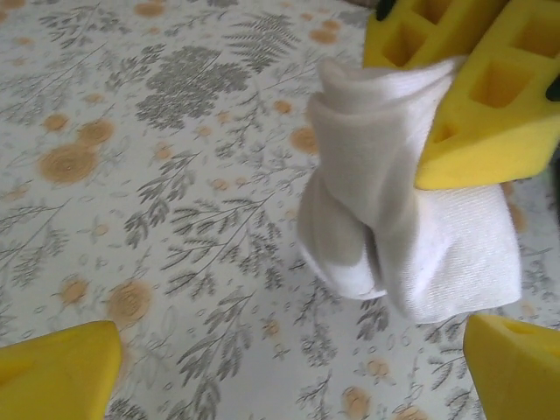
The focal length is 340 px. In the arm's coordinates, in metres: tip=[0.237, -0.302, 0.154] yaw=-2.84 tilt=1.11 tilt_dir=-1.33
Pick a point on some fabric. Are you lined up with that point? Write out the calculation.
Fabric: at (438, 249)
Going straight down, the gripper lands at: (260, 408)
Offset right in the picture ≈ 0.047 m
Offset up in the picture ≈ 0.025 m
Picture right, in the arm's axes = (cos(yaw), sin(yaw)) = (cos(-2.84), sin(-2.84)) = (-0.955, -0.297)
Picture up, in the arm's axes = (-sin(yaw), cos(yaw)) = (0.297, -0.955)
Move = offset right * picture right + offset up * picture up = 0.047 * (-0.955, -0.297) + 0.025 * (0.297, -0.955) = (-0.037, -0.038) m
Target = tip + move = (0.237, -0.302) + (-0.037, -0.038) = (0.200, -0.340) m
Distance to move = sqrt((-0.037)^2 + (-0.038)^2) = 0.053 m
Lined up (within 0.02 m)? 0.053 >= 0.02, so no
